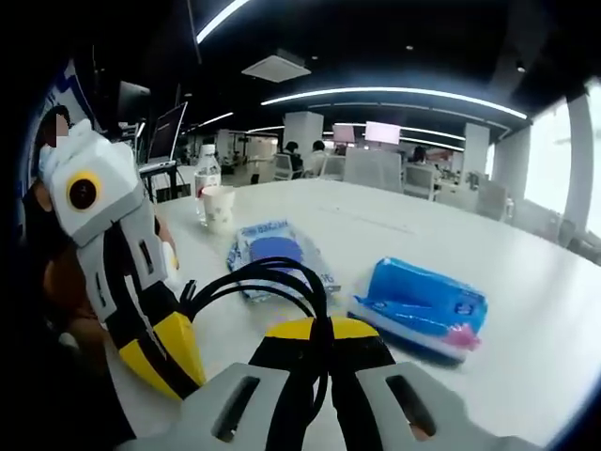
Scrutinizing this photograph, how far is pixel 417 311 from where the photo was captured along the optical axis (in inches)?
6.25

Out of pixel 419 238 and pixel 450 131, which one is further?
pixel 450 131

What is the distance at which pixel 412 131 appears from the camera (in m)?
4.370

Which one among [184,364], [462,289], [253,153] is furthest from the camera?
[253,153]

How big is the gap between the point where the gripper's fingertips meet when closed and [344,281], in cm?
13.6

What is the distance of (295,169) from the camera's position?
3.678 m

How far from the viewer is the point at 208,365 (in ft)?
0.397

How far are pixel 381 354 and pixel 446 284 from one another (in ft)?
0.439

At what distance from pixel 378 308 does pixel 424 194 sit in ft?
8.609

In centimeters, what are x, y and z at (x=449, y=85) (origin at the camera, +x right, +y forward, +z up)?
(230.6, 219.3, 252.5)

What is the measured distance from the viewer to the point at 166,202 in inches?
22.77

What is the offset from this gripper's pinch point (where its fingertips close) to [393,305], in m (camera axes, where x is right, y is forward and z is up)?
(0.063, 0.047, -0.019)

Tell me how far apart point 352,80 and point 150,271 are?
4.258 metres

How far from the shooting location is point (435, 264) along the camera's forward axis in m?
0.312

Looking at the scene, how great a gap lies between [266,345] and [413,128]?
18.277 ft

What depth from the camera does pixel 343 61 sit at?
2.422 meters

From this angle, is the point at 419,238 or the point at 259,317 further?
the point at 419,238

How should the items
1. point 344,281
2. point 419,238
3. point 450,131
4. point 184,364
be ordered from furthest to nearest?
point 450,131, point 419,238, point 344,281, point 184,364

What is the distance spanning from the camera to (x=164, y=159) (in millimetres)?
577

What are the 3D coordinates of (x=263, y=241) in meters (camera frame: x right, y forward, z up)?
(-0.090, 0.322, -0.019)

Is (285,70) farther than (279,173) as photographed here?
No

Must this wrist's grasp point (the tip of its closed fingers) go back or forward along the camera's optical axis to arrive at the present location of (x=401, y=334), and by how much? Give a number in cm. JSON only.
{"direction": "forward", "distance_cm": 2.8}

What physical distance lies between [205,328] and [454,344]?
0.768 ft

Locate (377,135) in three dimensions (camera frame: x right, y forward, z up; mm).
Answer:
(1033, 3020, 1598)

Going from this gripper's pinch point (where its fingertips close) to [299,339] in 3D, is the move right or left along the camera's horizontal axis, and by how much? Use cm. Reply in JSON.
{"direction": "left", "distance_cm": 2.0}

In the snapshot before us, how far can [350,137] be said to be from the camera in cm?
350.3

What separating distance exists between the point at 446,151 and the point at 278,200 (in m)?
5.353
